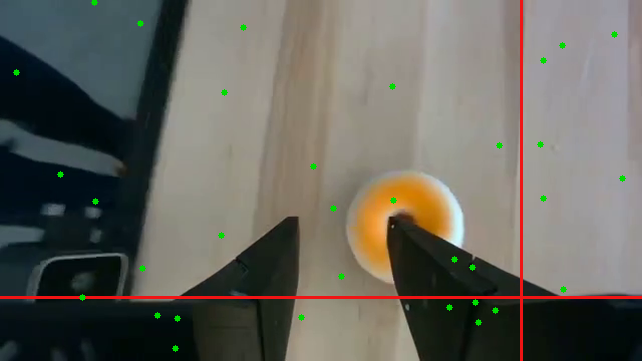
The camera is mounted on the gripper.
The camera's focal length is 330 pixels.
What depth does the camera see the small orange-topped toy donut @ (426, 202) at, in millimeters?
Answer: 126
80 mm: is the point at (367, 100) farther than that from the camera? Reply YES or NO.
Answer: YES.
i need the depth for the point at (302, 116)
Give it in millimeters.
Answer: 164
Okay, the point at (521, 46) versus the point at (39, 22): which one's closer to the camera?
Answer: point at (521, 46)
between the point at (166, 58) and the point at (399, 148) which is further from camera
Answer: point at (166, 58)
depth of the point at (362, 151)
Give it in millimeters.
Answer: 156
